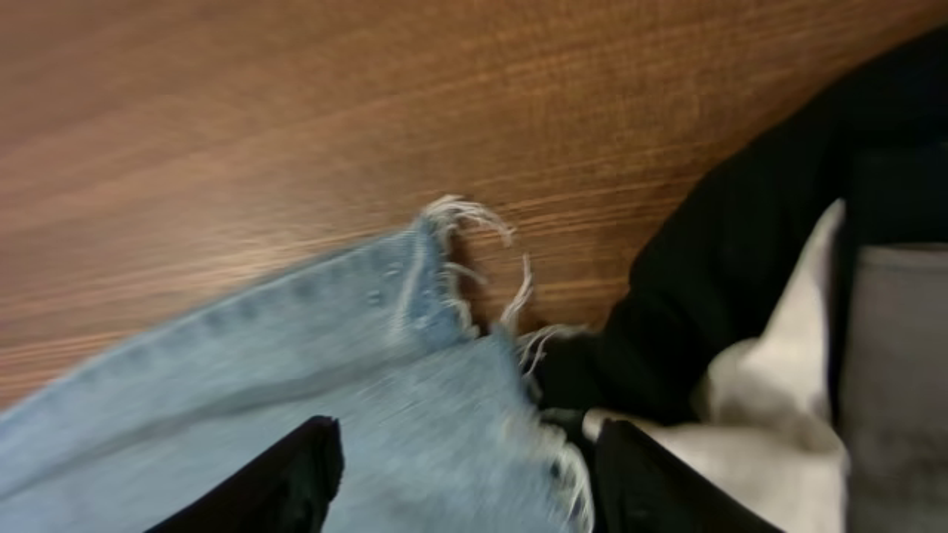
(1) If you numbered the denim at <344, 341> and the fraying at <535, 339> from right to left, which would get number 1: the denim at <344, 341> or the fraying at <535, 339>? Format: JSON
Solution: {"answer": "the fraying"}
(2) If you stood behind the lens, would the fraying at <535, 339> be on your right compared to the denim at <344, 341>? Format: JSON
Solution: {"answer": "yes"}
